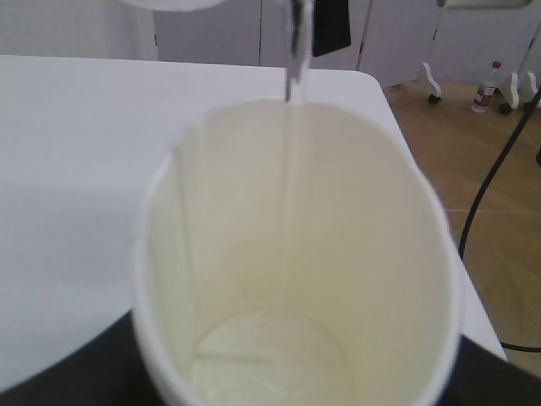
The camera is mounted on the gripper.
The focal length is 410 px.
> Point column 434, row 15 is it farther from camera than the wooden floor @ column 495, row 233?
Yes
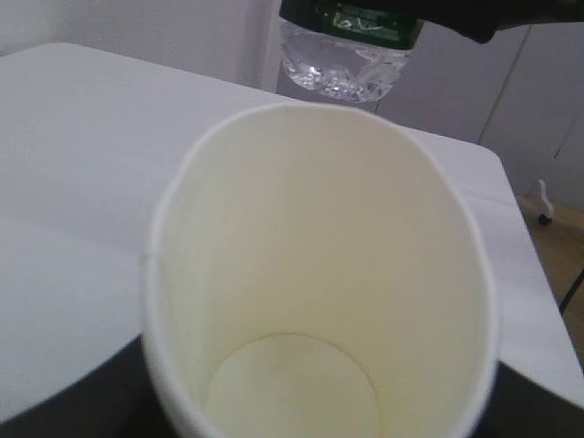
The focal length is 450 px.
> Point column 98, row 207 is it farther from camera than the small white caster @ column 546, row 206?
No
